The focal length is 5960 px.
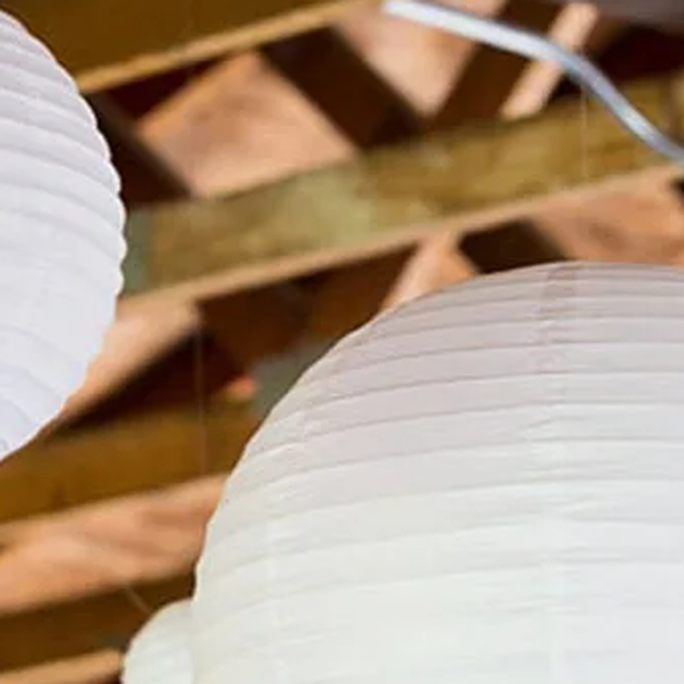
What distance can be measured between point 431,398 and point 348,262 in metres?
6.55

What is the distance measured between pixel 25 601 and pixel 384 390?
983cm

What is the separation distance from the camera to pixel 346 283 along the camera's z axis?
1025cm

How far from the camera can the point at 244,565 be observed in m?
3.88

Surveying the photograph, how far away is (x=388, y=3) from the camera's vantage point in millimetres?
7962

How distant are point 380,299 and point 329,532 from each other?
641cm

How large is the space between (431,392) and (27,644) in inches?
312

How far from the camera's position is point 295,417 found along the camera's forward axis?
3.91 metres

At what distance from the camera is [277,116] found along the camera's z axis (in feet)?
37.0

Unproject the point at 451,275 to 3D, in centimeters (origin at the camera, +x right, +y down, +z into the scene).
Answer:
(20, -13, 1117)

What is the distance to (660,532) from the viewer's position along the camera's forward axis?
368cm

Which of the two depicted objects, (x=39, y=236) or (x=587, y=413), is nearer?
(x=587, y=413)

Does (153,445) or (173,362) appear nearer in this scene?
(153,445)

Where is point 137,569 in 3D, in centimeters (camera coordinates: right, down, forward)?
(-47, 52, 1362)

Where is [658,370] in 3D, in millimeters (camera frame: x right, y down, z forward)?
(201, 18, 3789)

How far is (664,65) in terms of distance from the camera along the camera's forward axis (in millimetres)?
10732

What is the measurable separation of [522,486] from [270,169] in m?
7.77

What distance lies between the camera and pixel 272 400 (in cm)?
958

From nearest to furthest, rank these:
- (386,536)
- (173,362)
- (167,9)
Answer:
(386,536) < (167,9) < (173,362)

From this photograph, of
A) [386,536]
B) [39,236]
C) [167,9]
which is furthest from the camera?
[167,9]

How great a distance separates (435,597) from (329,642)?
10cm

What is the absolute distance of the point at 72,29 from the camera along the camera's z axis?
27.2ft

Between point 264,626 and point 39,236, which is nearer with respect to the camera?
point 264,626
